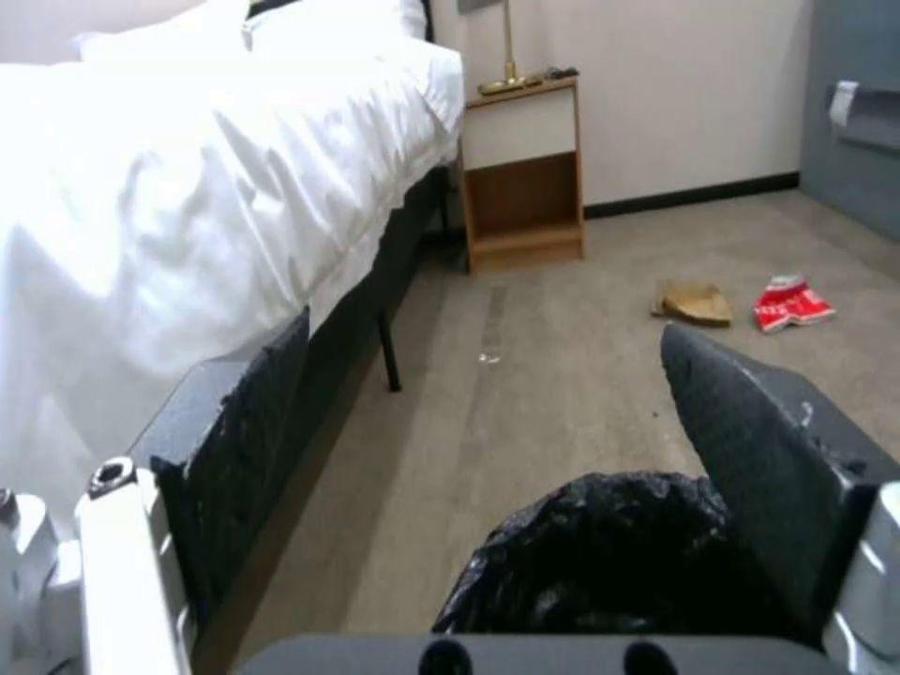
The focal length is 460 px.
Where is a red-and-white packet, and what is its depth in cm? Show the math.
Location: (790, 302)
Endpoints: (753, 308), (817, 294)
Size in the image = √((817 − 753)² + (308 − 294)²) = 66 px
True size ≈ 14.9 cm
Depth = focal length × true size / size in the image = 460 × 14.9 / 66 = 103.8 cm
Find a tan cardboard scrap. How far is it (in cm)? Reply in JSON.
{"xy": [694, 302], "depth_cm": 109.2}
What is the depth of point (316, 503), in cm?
85.1
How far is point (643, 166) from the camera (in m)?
1.801
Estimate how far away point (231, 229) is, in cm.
40.1
